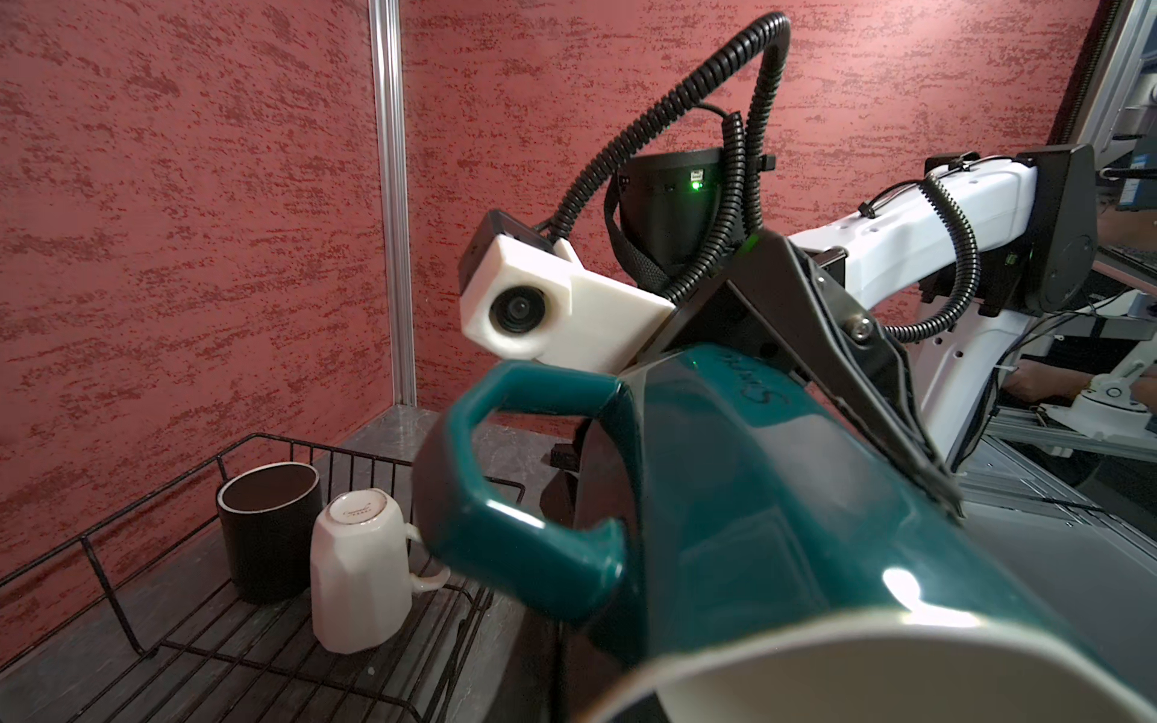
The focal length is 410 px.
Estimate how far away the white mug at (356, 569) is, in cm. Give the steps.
Real size ≈ 12.6 cm
Edges: (316, 518), (400, 626)
Apparent size = √((400 - 316)² + (626 - 518)²) = 137 px
Distance = focal length · real size / apparent size = 410 · 12.6 / 137 = 37.7 cm
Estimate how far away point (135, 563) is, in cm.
44.3
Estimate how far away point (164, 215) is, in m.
0.42
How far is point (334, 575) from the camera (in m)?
0.34
